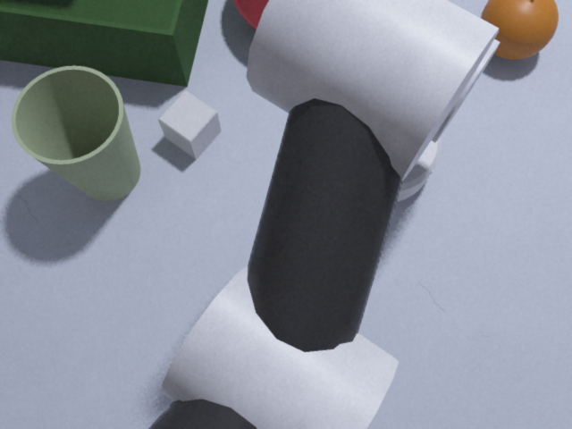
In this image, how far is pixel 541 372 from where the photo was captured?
17.14 inches

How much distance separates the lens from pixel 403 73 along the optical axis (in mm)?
203

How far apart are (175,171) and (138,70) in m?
0.097

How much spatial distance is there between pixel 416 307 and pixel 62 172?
287mm

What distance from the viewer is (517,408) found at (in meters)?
0.426

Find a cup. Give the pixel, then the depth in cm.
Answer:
[77,128], 45.5 cm

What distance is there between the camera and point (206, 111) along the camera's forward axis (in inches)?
18.34

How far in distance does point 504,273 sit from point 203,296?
245 mm

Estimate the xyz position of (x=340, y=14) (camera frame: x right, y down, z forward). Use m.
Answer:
(0.020, -0.073, 0.207)

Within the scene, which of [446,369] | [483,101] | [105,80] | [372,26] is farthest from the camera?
[483,101]

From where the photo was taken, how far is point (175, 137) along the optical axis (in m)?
0.473

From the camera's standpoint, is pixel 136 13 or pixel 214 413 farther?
pixel 136 13

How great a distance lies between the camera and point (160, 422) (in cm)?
23.2

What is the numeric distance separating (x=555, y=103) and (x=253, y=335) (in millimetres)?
414

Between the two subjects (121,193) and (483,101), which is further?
(483,101)

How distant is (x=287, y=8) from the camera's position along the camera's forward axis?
21.2 centimetres

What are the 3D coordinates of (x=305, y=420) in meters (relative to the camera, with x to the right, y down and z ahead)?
(0.007, 0.079, 0.215)

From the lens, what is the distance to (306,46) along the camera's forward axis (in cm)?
21.2
